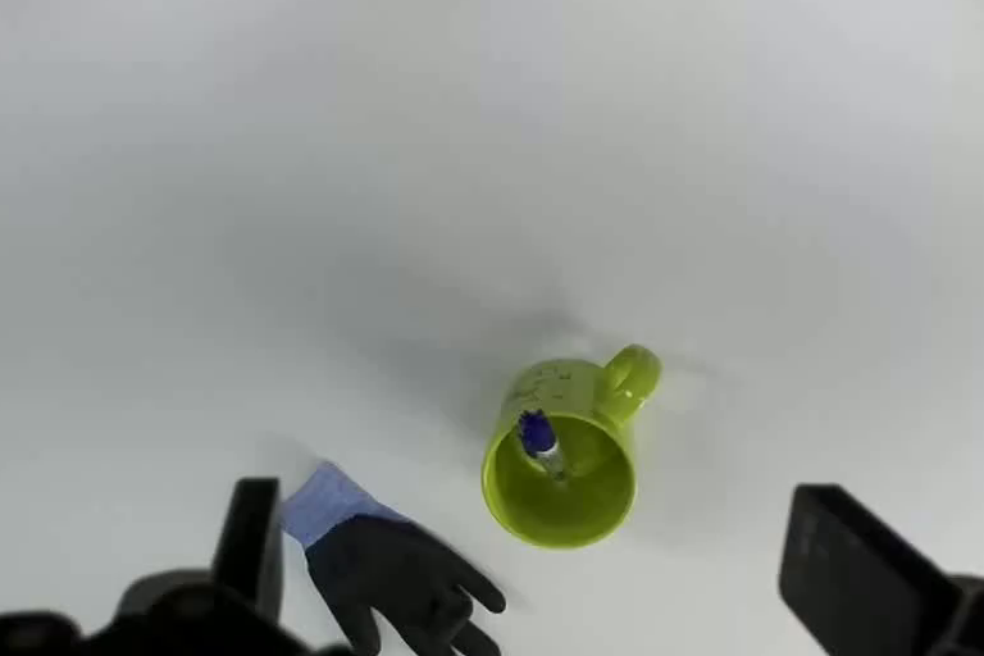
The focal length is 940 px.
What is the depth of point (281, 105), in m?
0.59
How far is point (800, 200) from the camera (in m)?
0.53
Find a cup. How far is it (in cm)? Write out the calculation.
Location: (559, 513)
Edge pixels: (545, 545), (584, 360)
Apparent size = √((584 − 545)² + (545 − 360)²) = 189 px
Physical size ≈ 11.8 cm
Distance = focal length × physical size ÷ apparent size = 940 × 11.8 ÷ 189 = 58.7 cm
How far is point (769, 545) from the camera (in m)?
0.61
